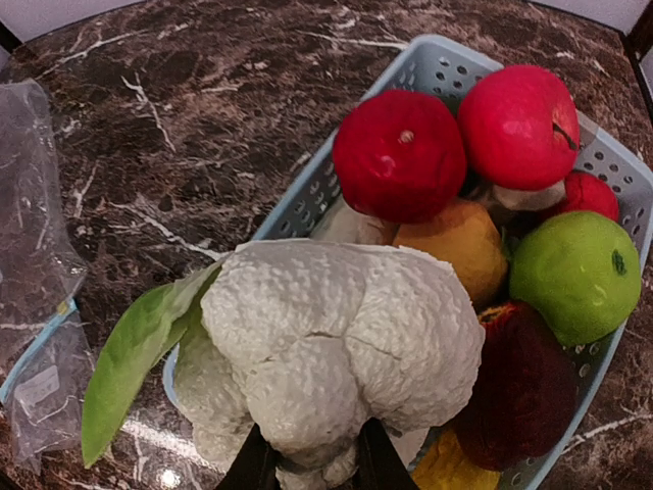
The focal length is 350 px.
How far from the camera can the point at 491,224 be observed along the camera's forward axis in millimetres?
182

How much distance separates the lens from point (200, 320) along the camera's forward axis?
0.293 feet

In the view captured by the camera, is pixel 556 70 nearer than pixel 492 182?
No

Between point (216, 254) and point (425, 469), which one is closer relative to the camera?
point (425, 469)

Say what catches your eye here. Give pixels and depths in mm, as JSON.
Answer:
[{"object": "green apple", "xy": [576, 273], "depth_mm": 137}, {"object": "white cauliflower", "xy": [337, 347], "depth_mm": 78}, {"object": "light-blue basket", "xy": [429, 63], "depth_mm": 227}]

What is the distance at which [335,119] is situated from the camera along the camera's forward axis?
0.299 m

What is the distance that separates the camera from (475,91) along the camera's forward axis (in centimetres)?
17.9

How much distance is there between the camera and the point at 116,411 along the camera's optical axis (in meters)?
0.069

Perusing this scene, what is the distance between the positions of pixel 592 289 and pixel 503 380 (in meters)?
0.064

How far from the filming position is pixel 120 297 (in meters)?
0.284

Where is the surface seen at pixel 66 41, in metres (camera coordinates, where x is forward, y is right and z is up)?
(0.426, -0.434, 0.354)

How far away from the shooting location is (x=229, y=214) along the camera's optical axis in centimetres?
28.9

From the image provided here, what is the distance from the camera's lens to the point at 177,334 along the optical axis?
0.081 m

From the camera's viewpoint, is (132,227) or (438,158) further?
(132,227)

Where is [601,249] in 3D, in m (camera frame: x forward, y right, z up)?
(0.134, 0.141, -0.002)

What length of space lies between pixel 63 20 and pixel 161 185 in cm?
54.9

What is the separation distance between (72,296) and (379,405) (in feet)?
1.097

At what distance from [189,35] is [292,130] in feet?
0.718
